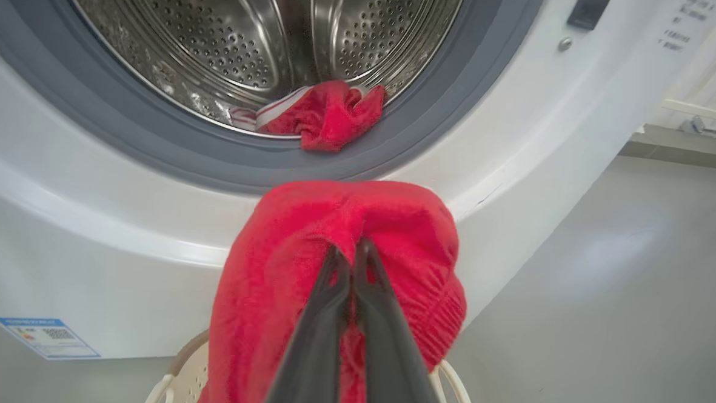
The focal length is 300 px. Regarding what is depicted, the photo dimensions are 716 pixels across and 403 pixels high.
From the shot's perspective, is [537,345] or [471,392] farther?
[537,345]

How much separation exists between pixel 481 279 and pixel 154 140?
0.367m

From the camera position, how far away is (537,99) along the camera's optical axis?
9.17 inches

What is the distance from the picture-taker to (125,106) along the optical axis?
201mm

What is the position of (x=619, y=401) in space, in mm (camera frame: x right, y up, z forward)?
(450, -342, 468)

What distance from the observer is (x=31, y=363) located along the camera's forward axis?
354 mm

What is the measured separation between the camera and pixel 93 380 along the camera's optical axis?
0.360 meters

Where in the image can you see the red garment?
(278, 271)

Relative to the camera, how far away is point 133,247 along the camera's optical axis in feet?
0.791

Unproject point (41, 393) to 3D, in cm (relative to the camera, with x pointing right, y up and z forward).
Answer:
(-41.4, -25.0, 33.5)

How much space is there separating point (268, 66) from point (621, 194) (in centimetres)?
125.0

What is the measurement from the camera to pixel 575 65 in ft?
0.718

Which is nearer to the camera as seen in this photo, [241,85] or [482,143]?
[482,143]

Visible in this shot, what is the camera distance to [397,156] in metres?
0.244

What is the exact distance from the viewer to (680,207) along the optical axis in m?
1.072

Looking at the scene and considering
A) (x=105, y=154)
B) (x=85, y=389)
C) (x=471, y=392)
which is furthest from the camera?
(x=471, y=392)

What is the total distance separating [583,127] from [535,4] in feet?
0.346

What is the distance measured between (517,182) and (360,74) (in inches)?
14.69
